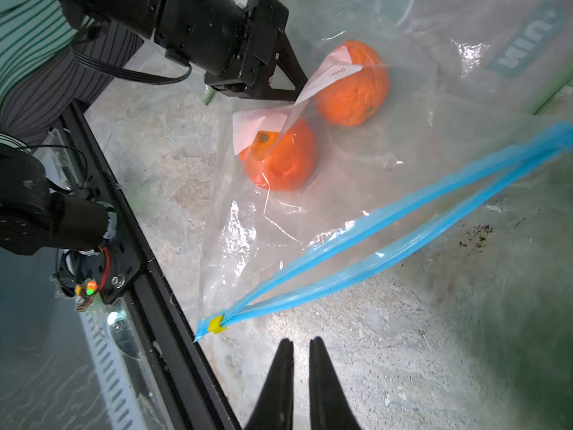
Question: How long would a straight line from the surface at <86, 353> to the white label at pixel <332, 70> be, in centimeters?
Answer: around 41.1 cm

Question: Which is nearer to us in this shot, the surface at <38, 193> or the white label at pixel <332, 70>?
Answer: the white label at pixel <332, 70>

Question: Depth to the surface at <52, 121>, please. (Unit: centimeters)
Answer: around 49.2 cm

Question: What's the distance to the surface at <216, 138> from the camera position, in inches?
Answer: around 12.9 in

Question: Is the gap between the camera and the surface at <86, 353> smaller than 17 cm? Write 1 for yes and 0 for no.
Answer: 0

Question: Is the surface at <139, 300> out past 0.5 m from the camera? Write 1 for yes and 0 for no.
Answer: 0

